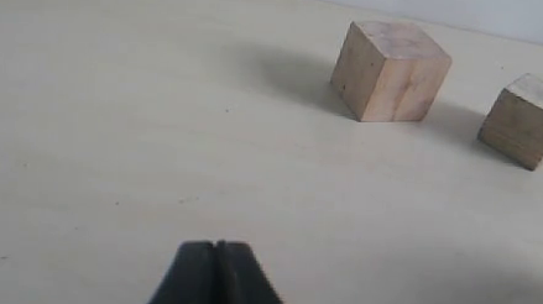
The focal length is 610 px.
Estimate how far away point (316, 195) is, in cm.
40.1
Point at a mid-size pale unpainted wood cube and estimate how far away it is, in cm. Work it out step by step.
Location: (391, 71)
Edge pixels: (340, 55), (437, 91)
Apparent span = √((437 − 340)² + (91 − 55)²) = 103 px
Actual span ≈ 7.9 cm
Depth = focal length × actual span ÷ apparent span = 610 × 7.9 ÷ 103 = 46.8 cm
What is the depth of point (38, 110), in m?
0.427
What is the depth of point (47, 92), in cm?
44.7
